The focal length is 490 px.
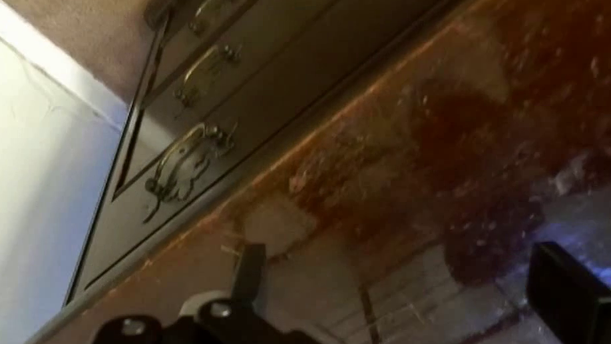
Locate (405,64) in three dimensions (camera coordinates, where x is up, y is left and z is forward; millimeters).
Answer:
(47, -44, 215)

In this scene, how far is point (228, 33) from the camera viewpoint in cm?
49.8

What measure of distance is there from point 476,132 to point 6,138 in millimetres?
776

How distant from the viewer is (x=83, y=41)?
0.99 meters

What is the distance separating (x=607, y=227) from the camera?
0.30 metres

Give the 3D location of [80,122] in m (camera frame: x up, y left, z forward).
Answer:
(0.095, 0.435, 0.952)

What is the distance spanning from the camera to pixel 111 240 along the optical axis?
0.36 meters

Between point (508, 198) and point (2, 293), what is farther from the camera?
point (2, 293)

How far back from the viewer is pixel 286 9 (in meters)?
0.41

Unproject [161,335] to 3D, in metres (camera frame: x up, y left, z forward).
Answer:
(-0.036, 0.032, 0.107)

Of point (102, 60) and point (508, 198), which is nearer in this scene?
point (508, 198)

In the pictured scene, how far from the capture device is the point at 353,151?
0.24 meters

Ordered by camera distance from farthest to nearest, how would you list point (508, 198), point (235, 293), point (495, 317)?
point (495, 317)
point (508, 198)
point (235, 293)

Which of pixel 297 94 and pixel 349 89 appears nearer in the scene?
pixel 349 89

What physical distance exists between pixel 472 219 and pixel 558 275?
0.14 m

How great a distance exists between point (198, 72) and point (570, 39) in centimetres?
34.4

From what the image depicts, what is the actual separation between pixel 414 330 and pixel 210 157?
0.19 metres

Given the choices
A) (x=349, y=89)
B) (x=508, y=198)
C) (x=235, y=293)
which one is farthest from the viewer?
(x=508, y=198)

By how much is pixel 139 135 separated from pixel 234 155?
0.805 ft

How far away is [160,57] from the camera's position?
67.0 centimetres

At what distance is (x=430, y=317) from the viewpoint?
0.33 m

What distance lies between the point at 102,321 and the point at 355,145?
191 mm

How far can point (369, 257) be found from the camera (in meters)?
0.29
